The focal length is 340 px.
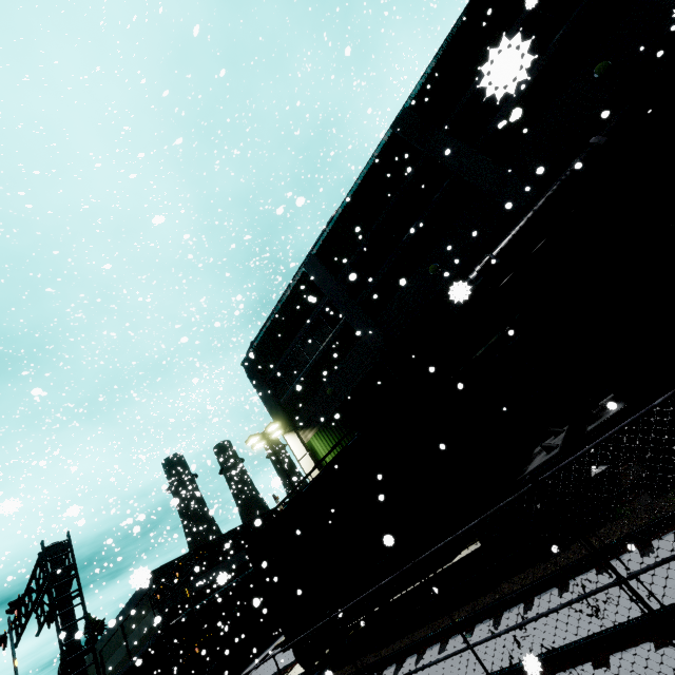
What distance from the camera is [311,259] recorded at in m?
18.5

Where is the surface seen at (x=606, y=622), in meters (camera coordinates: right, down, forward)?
(3.61, 3.83, 4.53)

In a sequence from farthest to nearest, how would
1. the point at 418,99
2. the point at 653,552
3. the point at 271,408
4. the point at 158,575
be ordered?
the point at 158,575 → the point at 271,408 → the point at 418,99 → the point at 653,552

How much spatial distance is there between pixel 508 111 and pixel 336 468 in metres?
14.5

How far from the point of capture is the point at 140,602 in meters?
32.5

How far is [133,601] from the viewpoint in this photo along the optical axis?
32906 mm

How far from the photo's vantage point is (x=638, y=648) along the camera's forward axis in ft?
12.5

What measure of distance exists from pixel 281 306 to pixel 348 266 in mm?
5320

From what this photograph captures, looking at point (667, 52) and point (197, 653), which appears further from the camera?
point (197, 653)

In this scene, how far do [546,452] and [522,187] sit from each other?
9.39 meters

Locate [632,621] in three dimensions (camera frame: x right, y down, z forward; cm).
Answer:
(339, 327, 389)

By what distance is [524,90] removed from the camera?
12.4m

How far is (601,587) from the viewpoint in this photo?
3342 millimetres

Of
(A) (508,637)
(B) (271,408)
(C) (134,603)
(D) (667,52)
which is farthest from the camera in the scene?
(C) (134,603)

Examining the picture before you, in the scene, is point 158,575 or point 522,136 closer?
point 522,136

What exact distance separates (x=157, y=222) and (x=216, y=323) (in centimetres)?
458

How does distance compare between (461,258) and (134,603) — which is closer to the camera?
(461,258)

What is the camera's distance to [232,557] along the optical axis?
35625mm

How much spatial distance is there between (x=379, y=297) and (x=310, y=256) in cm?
495

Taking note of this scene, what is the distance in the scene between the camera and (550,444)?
26.3ft

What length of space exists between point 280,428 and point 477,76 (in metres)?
19.3

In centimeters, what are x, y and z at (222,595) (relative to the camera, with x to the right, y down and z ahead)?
(-1073, 2396, 3136)

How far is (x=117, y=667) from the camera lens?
35969mm
